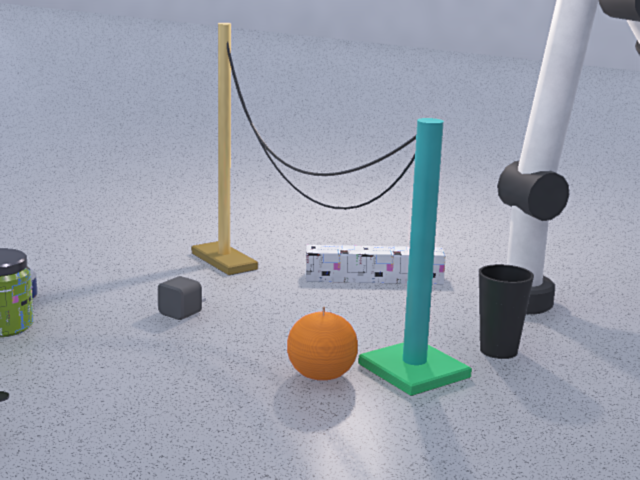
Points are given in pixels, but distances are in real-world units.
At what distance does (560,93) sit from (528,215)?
0.540ft

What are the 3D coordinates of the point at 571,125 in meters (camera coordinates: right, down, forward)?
(0.667, -0.304, 2.636)

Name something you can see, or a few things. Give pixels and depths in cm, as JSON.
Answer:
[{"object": "plug", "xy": [180, 297], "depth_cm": 127.6}]

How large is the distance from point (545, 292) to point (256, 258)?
448 mm

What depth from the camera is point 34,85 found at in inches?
117.05

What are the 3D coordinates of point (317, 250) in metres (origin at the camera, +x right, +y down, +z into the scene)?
(-0.004, 0.015, 1.438)

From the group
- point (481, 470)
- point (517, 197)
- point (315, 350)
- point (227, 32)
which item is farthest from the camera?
point (227, 32)

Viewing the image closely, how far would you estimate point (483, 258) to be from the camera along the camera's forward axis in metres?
1.567

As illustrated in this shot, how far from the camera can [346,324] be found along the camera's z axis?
3.676 feet

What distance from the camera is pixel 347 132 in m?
2.460

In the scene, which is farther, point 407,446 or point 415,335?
point 415,335

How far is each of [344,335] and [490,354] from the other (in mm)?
210

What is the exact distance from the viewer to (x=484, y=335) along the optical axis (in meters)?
1.208

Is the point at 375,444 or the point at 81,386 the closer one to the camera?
the point at 375,444

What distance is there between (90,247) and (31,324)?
0.327 m

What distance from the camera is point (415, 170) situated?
1085 mm

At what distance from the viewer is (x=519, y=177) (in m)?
1.316

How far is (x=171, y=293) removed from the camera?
1284 millimetres
